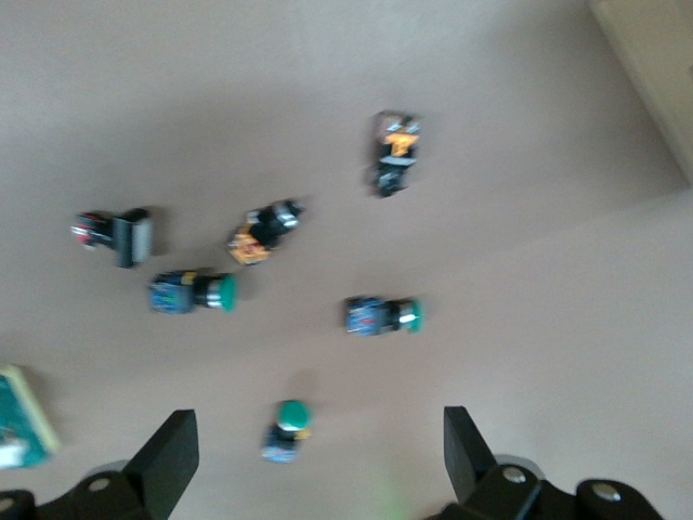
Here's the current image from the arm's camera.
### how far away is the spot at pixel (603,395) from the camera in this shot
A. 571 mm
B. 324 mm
A

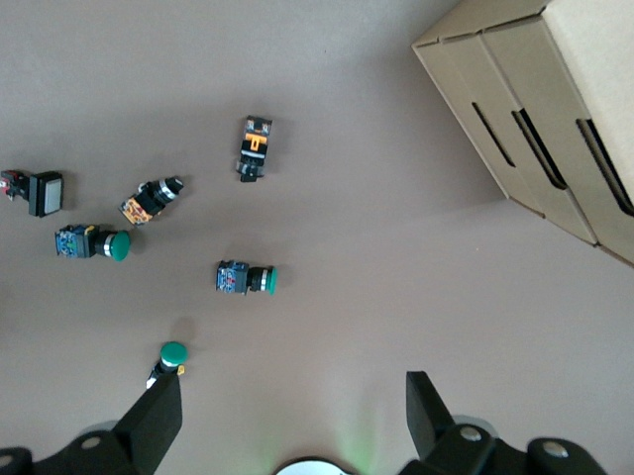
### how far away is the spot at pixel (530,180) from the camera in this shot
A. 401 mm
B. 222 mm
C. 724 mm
A

